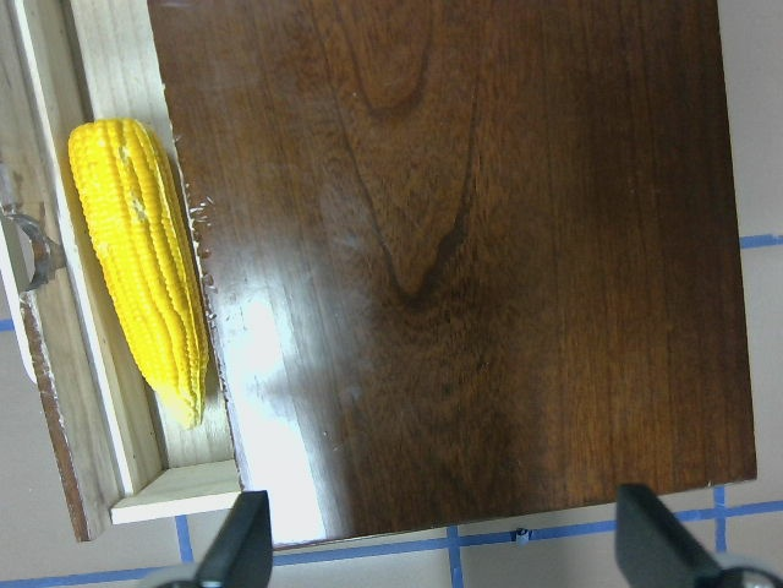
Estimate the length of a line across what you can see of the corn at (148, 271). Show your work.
True size ≈ 18.2 cm
Edge pixels: (107, 120), (191, 425)
Size in pixels = √((191 − 107)² + (425 − 120)²) = 316 px
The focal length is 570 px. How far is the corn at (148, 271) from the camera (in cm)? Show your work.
Distance = focal length × true size / size in pixels = 570 × 18.2 / 316 = 32.8 cm
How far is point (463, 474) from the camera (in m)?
0.283
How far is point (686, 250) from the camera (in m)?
0.270
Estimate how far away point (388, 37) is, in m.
0.259
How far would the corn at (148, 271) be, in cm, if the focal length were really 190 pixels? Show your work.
Distance = focal length × true size / size in pixels = 190 × 18.2 / 316 = 10.9 cm
